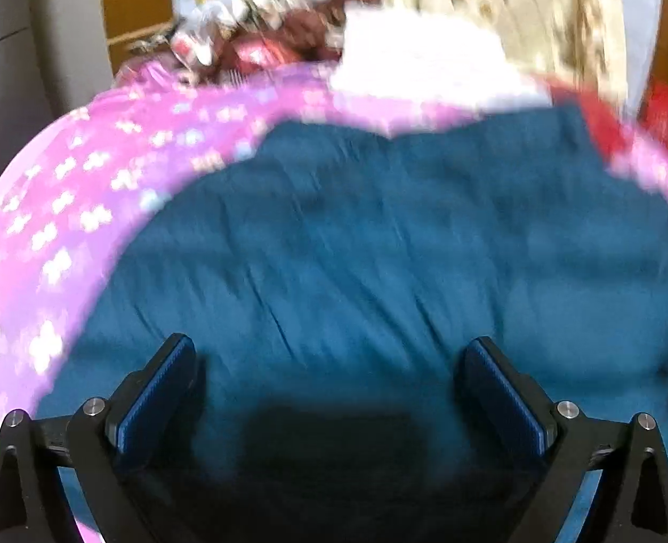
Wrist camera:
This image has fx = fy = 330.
point (418, 102) camera depth - 510mm
less depth (point (251, 124) vs point (360, 405)) - point (360, 405)
farther from lens, point (324, 20) or point (353, 95) - point (324, 20)
nearer to lens (point (165, 270) / point (258, 30)) - point (165, 270)
true distance point (360, 405) to point (165, 270) - 107mm
